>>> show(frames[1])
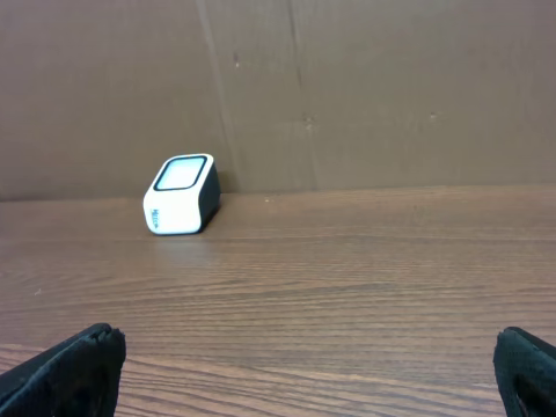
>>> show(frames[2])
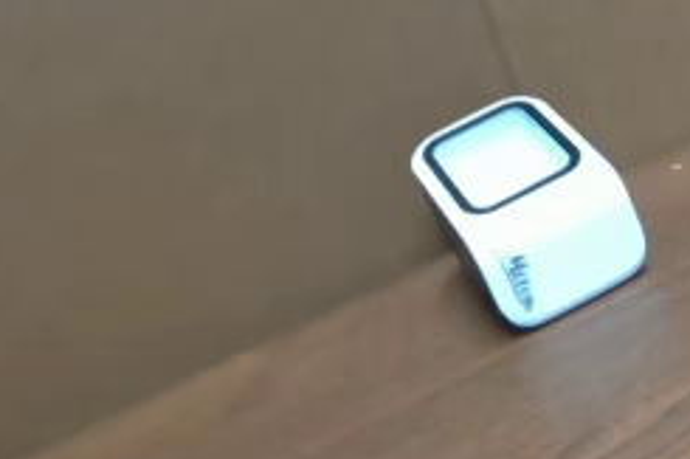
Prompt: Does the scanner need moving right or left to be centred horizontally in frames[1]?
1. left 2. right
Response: 2

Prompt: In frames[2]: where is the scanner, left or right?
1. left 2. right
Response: 2

